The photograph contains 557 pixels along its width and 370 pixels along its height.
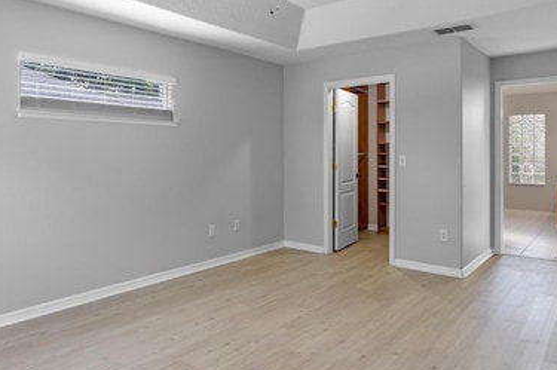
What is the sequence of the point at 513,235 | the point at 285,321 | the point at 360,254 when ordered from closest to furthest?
the point at 285,321
the point at 360,254
the point at 513,235

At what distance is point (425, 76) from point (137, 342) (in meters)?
3.86

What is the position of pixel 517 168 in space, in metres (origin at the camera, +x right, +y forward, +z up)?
(4.90, 9.97, 0.38)

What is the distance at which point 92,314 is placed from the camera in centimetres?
352

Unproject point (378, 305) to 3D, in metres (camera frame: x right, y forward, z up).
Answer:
(0.81, 3.97, -0.99)

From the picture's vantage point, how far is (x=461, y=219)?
4.83m

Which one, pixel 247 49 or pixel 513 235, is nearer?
pixel 247 49

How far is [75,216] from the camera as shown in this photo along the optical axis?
3629mm

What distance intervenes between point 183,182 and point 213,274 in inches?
39.9

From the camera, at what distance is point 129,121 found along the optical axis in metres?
4.00

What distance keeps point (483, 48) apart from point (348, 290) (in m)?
3.05

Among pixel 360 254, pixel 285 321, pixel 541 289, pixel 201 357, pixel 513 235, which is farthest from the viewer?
pixel 513 235

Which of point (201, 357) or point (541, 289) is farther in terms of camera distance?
point (541, 289)

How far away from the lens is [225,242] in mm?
5185

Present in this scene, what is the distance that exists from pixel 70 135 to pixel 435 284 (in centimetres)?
363

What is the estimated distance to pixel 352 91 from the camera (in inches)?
276

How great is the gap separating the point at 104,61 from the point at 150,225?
5.22 feet

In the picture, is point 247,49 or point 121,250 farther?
point 247,49

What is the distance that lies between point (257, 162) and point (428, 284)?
2293mm

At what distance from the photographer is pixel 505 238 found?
682cm

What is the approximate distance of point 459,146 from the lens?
15.8ft

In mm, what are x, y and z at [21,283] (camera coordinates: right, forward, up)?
(-1965, 3308, -747)

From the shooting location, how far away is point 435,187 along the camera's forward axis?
16.3 feet
